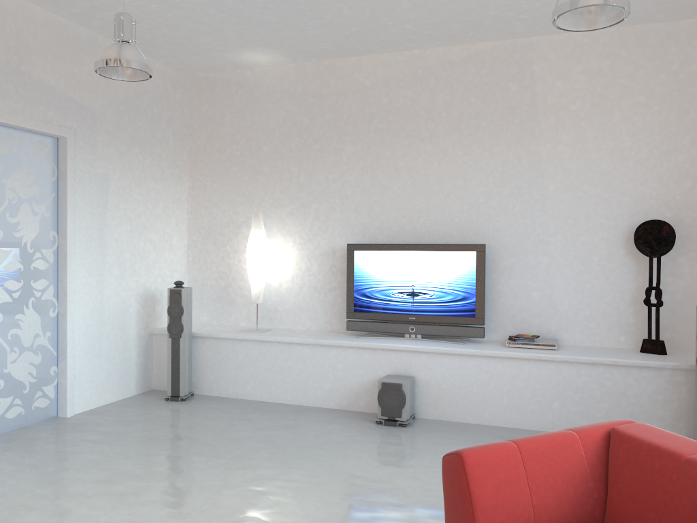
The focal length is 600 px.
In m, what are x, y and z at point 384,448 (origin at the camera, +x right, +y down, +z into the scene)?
(0.27, 1.42, 4.57)

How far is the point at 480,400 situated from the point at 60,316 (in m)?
3.76

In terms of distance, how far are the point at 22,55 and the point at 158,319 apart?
2879 millimetres

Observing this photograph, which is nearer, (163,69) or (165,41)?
(165,41)

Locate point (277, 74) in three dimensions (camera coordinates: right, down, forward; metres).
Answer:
(-0.77, -2.03, 6.55)

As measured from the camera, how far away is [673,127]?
522cm

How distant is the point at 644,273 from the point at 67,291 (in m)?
5.09

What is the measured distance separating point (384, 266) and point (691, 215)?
2731 millimetres

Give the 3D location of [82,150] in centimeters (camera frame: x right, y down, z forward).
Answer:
(-242, -101, 549)

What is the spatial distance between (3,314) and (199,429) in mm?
1824

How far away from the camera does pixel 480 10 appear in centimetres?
502

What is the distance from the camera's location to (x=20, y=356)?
16.4ft

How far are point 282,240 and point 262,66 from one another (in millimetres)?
1915

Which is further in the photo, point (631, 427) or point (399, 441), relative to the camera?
point (399, 441)

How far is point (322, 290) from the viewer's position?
6.39 metres

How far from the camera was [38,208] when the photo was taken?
16.9 ft

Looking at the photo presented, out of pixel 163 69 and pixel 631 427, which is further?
pixel 163 69

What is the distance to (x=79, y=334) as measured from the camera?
18.0ft

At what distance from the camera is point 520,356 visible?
506 cm

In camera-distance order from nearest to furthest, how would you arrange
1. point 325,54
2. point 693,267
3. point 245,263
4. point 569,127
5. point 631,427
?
point 631,427, point 693,267, point 569,127, point 325,54, point 245,263

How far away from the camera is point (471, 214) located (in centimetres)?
584

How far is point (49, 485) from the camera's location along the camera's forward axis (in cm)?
380

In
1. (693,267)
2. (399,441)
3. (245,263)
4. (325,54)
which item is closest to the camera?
(399,441)
